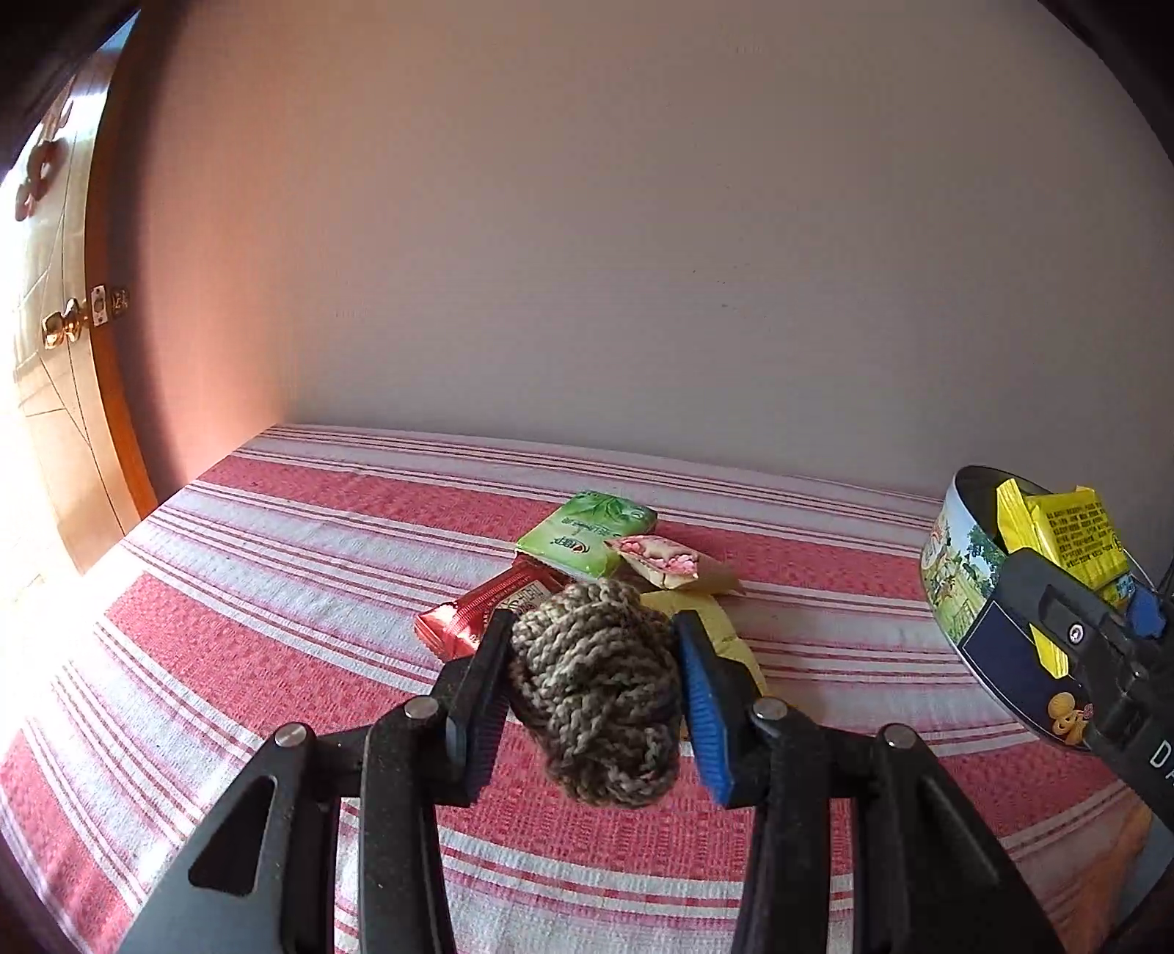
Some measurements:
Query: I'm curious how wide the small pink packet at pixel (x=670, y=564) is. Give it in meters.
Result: 0.022 meters
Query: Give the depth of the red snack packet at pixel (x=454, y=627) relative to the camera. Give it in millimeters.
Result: 184 millimeters
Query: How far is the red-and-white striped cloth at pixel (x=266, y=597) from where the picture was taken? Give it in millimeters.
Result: 214 millimeters
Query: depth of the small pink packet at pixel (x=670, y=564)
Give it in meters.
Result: 0.201 meters
